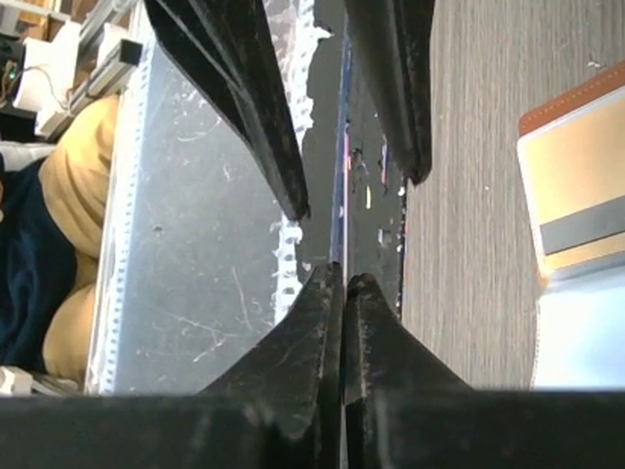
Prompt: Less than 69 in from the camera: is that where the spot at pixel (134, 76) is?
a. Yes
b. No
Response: a. Yes

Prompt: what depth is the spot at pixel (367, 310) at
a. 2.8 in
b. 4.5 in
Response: b. 4.5 in

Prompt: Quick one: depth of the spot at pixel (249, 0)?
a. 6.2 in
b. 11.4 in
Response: a. 6.2 in

